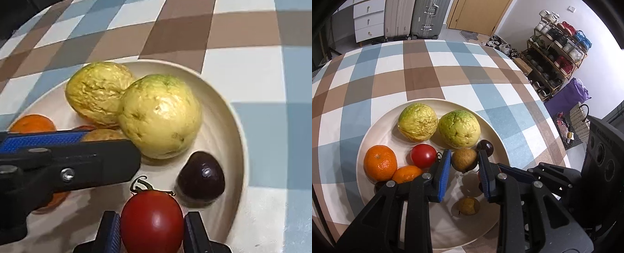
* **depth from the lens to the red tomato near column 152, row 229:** 109 mm
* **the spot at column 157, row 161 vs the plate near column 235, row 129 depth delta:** 30 mm
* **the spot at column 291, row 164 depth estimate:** 152 mm
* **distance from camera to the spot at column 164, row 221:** 111 mm
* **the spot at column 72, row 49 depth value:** 331 mm
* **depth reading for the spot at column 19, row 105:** 295 mm
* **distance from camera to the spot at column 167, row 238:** 109 mm
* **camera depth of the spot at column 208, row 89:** 172 mm
